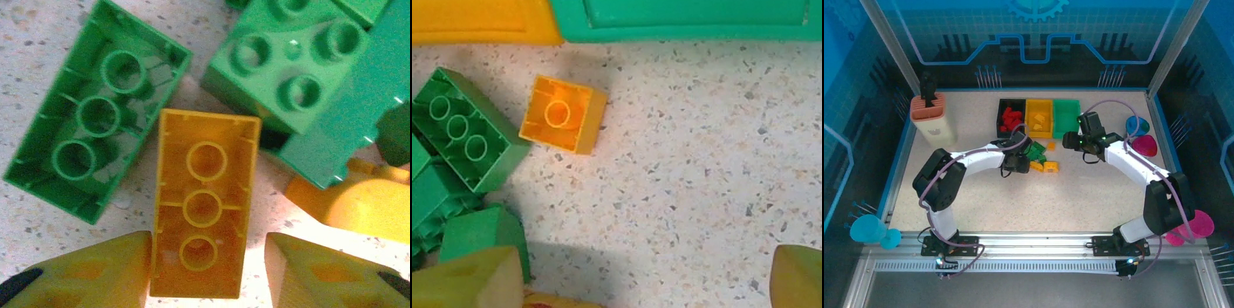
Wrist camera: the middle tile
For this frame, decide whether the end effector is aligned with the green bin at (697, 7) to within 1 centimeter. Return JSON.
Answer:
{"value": false}
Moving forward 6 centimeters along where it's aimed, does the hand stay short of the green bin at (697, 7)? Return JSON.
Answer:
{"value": true}
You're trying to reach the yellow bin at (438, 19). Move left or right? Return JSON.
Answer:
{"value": "left"}
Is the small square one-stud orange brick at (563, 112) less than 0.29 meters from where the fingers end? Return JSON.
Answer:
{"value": true}
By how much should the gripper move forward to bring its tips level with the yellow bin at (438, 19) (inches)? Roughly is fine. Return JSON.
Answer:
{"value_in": 6}
